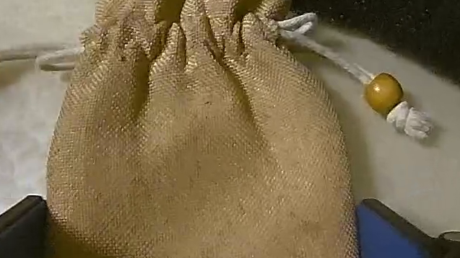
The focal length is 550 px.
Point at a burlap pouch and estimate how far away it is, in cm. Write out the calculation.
Pixel: (201, 155)
Edges: (47, 161), (349, 167)
Span in the image = sqrt((349 - 47)**2 + (167 - 161)**2) = 302 px
True span ~ 8.1 cm
Distance = focal length * true span / span in the image = 550 * 8.1 / 302 = 14.8 cm
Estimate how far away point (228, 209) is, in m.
0.138
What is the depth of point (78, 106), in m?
0.147
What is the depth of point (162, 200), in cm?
13.8
